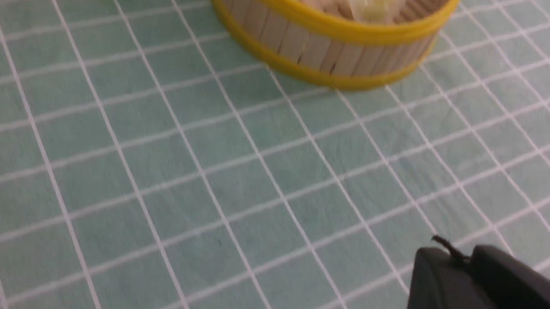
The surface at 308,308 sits 36.8cm from the camera.
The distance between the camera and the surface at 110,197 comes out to 37.3cm.
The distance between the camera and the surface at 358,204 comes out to 42.7cm.
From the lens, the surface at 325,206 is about 41.7cm away.
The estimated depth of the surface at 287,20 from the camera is 42.2cm.
